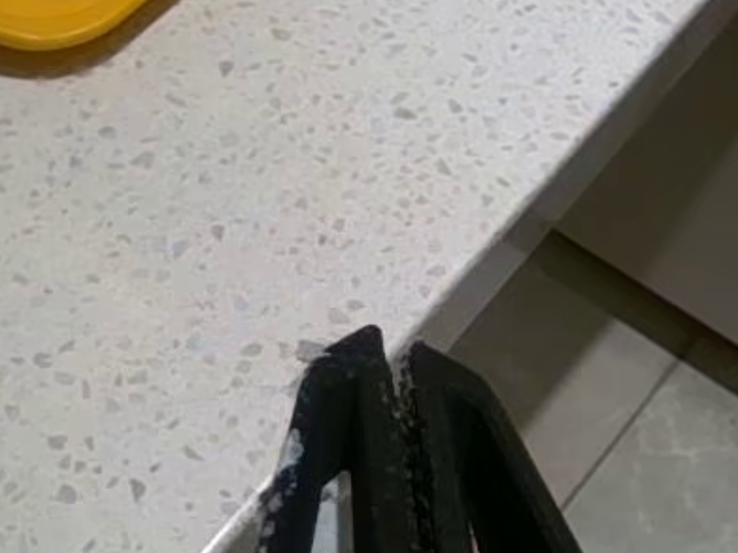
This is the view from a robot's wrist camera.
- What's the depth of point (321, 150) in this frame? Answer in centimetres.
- 30.7 cm.
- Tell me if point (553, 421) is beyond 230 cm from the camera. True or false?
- False.
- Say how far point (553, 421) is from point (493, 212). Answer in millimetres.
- 929 mm.
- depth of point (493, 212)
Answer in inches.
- 11.8 in.
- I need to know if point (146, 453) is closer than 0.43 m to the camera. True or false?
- True.
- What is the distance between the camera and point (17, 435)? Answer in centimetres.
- 26.4 cm.
